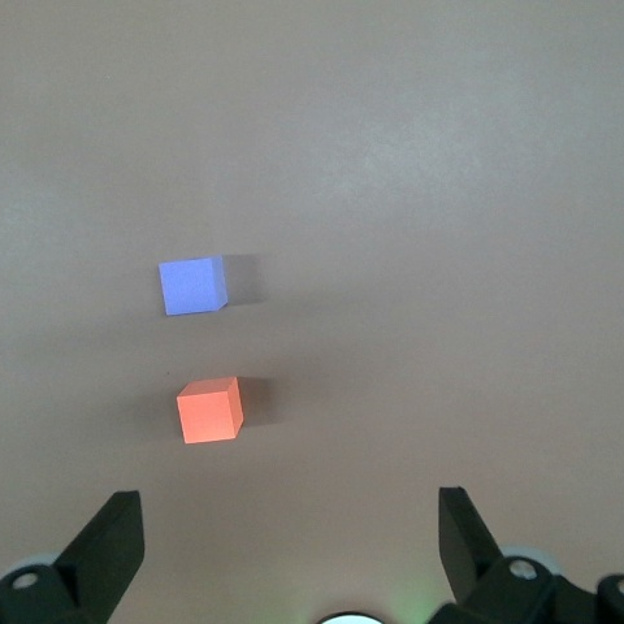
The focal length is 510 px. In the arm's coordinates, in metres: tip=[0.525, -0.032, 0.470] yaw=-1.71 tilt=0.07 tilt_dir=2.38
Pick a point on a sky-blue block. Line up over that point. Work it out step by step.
Sky-blue block: pixel (193, 282)
Where the gripper would land: (327, 296)
Error right in the picture ≈ -0.149 m
Error up in the picture ≈ 0.027 m
Picture right, in the arm's axes = (cos(yaw), sin(yaw)) = (cos(-1.71), sin(-1.71)) = (-0.139, -0.990)
Picture up, in the arm's axes = (-sin(yaw), cos(yaw)) = (0.990, -0.139)
Move = error right × picture right + error up × picture up = -0.149 × (-0.139, -0.990) + 0.027 × (0.990, -0.139) = (0.047, 0.144) m
Goal = tip + move = (0.525, -0.032) + (0.047, 0.144) = (0.572, 0.112) m
Length of the move = √(0.047² + 0.144²) = 0.151 m
Lined up before moving (within 0.02 m)? 0.151 ≥ 0.02, so no
